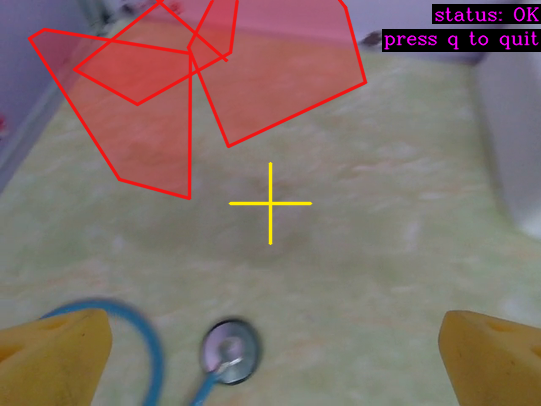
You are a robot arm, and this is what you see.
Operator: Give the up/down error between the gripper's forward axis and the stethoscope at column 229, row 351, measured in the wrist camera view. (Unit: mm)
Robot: 147 millimetres down
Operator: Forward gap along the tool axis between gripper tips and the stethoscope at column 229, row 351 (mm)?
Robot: 94 millimetres
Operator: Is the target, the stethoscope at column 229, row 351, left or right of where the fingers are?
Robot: left
